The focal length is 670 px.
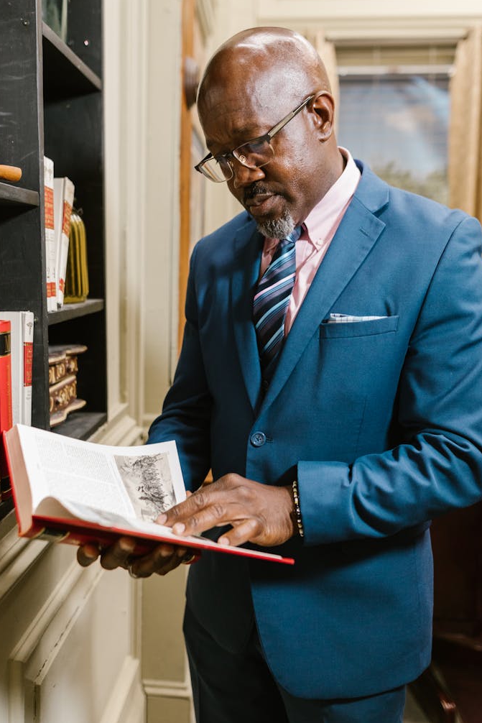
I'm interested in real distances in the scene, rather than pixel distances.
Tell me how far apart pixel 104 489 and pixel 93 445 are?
3.8 inches

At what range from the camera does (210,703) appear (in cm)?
126

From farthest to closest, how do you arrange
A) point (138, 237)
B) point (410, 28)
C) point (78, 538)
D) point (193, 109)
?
point (410, 28) > point (193, 109) > point (138, 237) > point (78, 538)

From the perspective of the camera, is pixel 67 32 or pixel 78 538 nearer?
pixel 78 538

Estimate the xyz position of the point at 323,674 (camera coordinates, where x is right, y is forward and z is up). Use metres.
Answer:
(0.13, 1.04, -0.49)

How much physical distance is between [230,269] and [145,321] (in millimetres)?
813

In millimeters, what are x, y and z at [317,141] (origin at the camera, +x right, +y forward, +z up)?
(124, 1084, 354)

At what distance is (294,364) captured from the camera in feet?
3.38

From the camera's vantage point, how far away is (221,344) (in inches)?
45.9

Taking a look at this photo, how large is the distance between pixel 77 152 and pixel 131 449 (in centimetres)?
73

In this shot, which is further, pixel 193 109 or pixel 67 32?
pixel 193 109

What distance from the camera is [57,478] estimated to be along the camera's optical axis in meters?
0.83

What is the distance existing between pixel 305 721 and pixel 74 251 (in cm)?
98

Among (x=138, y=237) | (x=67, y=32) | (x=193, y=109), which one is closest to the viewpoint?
(x=67, y=32)

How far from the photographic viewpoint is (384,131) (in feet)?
11.1

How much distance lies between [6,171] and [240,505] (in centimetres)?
58

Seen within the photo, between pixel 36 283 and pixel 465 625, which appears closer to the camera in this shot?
pixel 36 283

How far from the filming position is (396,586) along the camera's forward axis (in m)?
1.07

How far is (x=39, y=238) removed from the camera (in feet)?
3.44

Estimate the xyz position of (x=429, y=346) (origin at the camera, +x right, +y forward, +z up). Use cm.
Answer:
(27, 97, 2)

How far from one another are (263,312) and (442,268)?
0.29 meters

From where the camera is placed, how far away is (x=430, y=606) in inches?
44.1

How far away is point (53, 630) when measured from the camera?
123 cm
